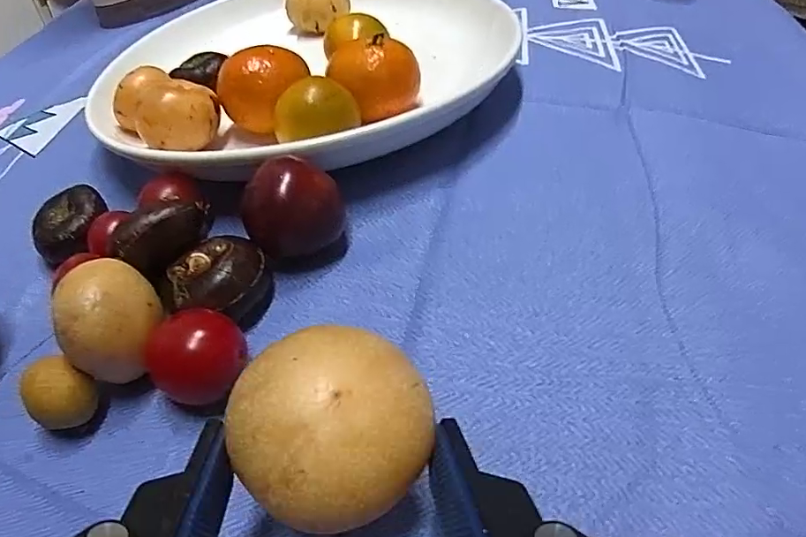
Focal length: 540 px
Turn the picture a quarter turn counterclockwise: would the tan round fruit located at (329, 421) be below or above the red cherry tomato located at (197, 350)? Above.
Suppose the tan round fruit located at (329, 421) and the dark chestnut-like fruit located at (64, 218) trade spots. Would the tan round fruit located at (329, 421) then be the one farther left in the image? Yes.
With 12 o'clock as straight ahead, which is closer to the direction of the dark chestnut-like fruit located at (64, 218) for a viewer at the camera looking where it looks: 9 o'clock or 3 o'clock? 9 o'clock.
If the tan round fruit located at (329, 421) were picked up and set down right beside the dark chestnut-like fruit located at (64, 218), would it have moved mostly toward the camera or away from the camera? Away from the camera.
If they were matching objects, which would take up more pixels in this wrist-camera shot, the dark chestnut-like fruit located at (64, 218) or the red cherry tomato located at (197, 350)? The red cherry tomato.
